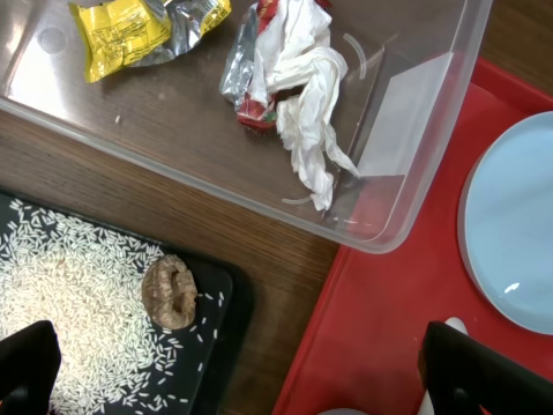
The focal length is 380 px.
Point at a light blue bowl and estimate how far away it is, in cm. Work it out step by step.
Position in the image: (536, 202)
Opposite edges: (535, 116), (535, 331)
Span in pixels = 331 - 116 = 215 px
Real span ≈ 18.1 cm
Distance from the camera = focal length × real span / span in pixels = 380 × 18.1 / 215 = 32.0 cm
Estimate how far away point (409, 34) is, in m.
0.277
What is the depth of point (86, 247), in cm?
26.9
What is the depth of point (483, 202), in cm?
31.6
